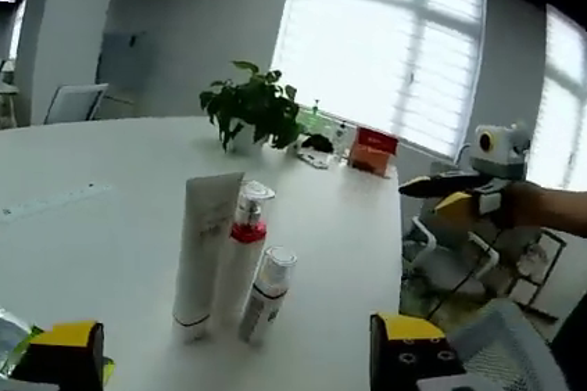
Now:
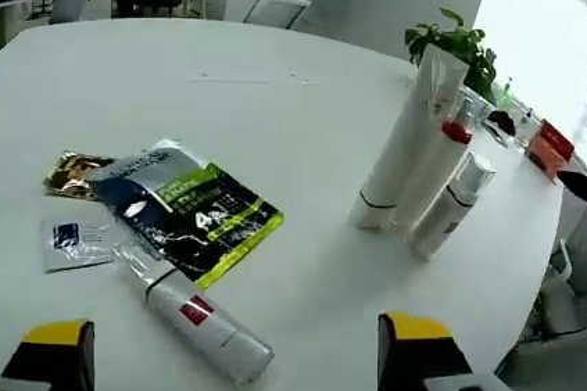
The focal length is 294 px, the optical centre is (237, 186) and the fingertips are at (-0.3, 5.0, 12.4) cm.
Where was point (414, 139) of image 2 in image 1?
[202, 261]
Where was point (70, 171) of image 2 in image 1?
out of view
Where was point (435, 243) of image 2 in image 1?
[262, 331]
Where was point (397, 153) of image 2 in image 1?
[192, 274]
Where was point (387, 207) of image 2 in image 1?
[202, 320]
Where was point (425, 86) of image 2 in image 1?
[197, 218]
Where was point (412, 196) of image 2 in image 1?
[225, 297]
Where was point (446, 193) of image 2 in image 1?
[254, 291]
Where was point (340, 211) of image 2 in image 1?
[163, 332]
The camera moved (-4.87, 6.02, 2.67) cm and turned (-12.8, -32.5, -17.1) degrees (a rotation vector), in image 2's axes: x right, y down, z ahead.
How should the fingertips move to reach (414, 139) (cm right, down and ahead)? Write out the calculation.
In image 1: (202, 261)
Lens distortion: too large to triangulate
Depth ≈ 21.0 cm
Right of the camera ≈ 14.7 cm
Down from the camera ≈ -3.9 cm
From the fingertips = (right, down, depth) - fingertips = (14.7, -3.9, 21.0) - (-0.3, 5.0, 12.4) = (15.0, -8.9, 8.6) cm
Between the fingers? no
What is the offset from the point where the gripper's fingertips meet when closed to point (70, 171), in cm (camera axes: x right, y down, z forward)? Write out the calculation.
In image 1: out of view, so can't triangulate
Depth ≈ 26.2 cm
Right of the camera ≈ -16.8 cm
Down from the camera ≈ -1.5 cm
From the fingertips = (right, down, depth) - fingertips = (-16.8, -1.5, 26.2) - (-0.3, 5.0, 12.4) = (-16.5, -6.5, 13.8) cm
Between the fingers? no
